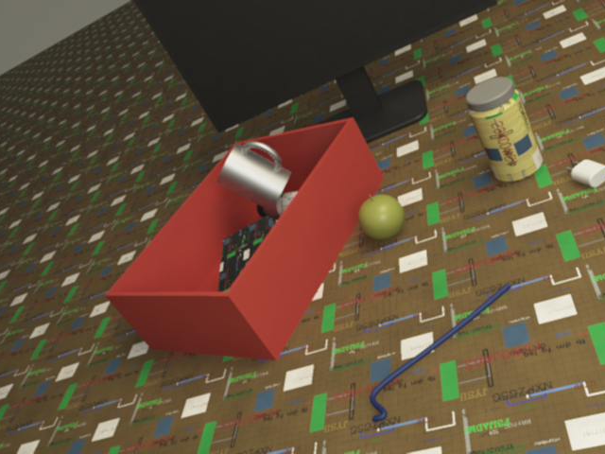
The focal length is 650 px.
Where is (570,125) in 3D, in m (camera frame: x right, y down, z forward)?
(0.380, -0.144, 0.928)

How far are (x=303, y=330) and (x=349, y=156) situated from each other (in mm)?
288

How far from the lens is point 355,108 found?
4.099 feet

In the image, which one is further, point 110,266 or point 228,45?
point 110,266

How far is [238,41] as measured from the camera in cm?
118.0

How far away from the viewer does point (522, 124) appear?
0.84m

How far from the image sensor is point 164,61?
2701 millimetres

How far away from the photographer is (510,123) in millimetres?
833

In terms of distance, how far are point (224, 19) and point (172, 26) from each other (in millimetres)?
97

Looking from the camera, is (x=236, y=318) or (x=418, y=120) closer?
(x=236, y=318)

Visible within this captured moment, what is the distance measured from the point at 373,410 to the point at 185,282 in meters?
0.46

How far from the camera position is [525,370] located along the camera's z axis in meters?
0.64

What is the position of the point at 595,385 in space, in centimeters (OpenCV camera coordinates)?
(26.5, 14.3, 59.2)

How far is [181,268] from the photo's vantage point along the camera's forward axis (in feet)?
3.44

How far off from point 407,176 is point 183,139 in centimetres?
87.4

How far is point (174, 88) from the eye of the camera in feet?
7.35

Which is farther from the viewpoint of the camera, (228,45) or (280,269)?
(228,45)
